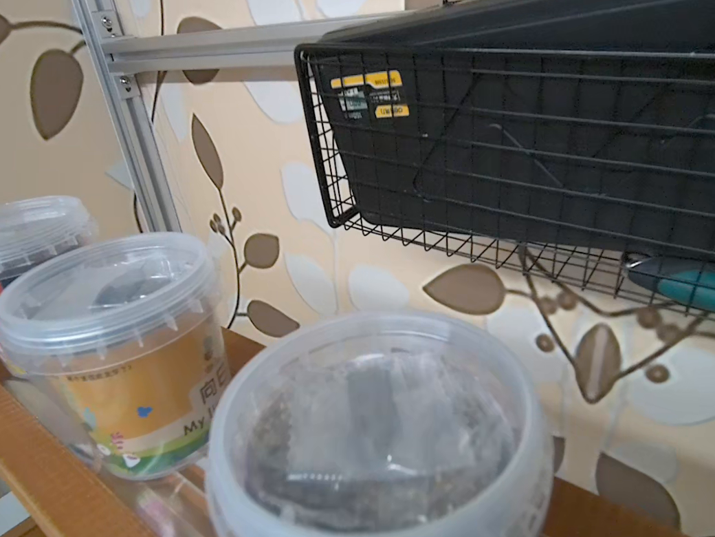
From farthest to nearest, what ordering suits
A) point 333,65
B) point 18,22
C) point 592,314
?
point 18,22, point 592,314, point 333,65

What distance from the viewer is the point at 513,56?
16.7 cm

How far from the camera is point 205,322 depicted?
0.525 ft

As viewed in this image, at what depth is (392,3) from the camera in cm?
38.5

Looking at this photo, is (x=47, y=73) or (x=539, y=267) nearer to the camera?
(x=539, y=267)

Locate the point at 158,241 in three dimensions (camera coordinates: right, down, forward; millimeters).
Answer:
(-76, -9, 185)

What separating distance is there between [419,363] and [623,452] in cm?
37.9

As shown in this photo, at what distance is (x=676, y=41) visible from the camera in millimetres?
137

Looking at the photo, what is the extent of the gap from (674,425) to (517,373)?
0.35 metres

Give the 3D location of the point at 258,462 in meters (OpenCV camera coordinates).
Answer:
(-0.019, 0.036, 0.089)

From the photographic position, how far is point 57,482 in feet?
0.55

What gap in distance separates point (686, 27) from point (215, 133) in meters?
0.52

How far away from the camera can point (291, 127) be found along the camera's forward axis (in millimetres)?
495

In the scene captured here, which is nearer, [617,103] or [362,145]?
[617,103]

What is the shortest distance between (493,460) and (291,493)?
1.53 inches

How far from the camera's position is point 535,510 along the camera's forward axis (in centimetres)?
7.9

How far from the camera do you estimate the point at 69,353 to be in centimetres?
14.1

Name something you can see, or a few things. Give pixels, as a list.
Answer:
- seed container [373,454]
